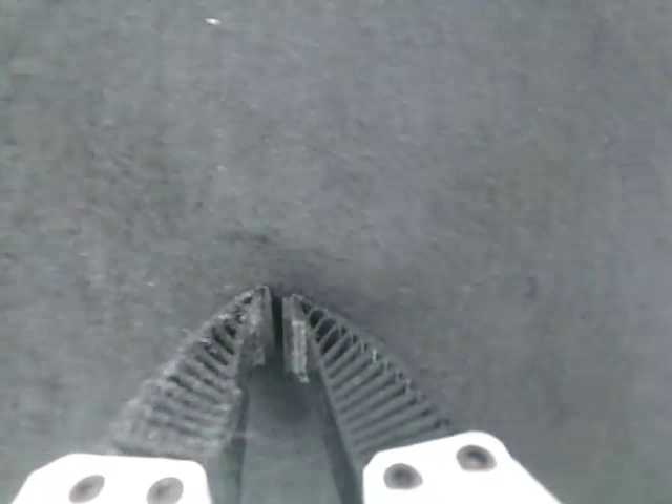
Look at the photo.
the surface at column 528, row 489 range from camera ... 0.072m.
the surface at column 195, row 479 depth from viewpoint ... 0.071m.
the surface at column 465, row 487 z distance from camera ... 0.072m.
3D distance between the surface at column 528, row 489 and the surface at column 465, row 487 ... 0.010m.
